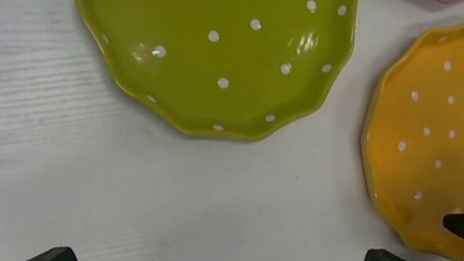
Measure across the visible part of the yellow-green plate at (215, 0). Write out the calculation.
Actual size ~ 18.5 cm
Edge pixels: (83, 17), (355, 17)
Apparent size = 355 - 83 = 272 px
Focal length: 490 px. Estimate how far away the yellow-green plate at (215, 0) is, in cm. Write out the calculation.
Distance from the camera = focal length * actual size / apparent size = 490 * 18.5 / 272 = 33.3 cm
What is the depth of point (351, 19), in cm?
34.3
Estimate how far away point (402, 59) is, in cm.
36.3
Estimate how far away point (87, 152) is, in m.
0.31
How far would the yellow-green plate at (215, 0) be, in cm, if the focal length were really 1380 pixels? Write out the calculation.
Distance from the camera = focal length * actual size / apparent size = 1380 * 18.5 / 272 = 93.9 cm
